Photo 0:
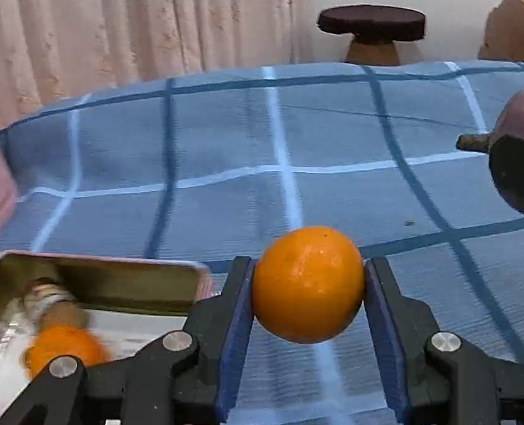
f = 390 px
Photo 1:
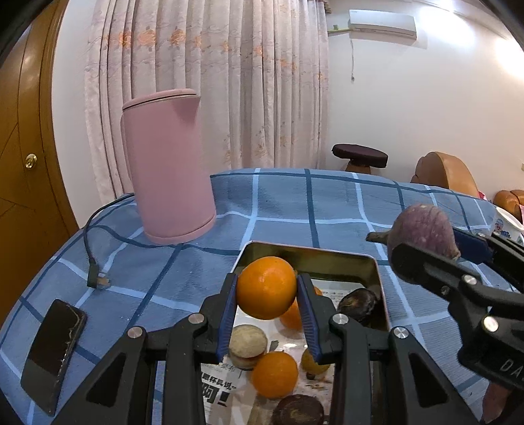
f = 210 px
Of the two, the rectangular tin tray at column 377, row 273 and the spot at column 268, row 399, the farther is the rectangular tin tray at column 377, row 273.
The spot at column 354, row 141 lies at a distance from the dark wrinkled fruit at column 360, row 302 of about 102.6 inches.
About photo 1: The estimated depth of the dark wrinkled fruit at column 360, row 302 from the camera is 6.7 inches.
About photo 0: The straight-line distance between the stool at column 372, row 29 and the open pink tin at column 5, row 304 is 78.7 inches.
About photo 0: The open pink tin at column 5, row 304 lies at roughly 8.3 inches from the camera.
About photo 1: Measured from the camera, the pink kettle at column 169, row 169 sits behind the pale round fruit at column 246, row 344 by 5.0 inches.
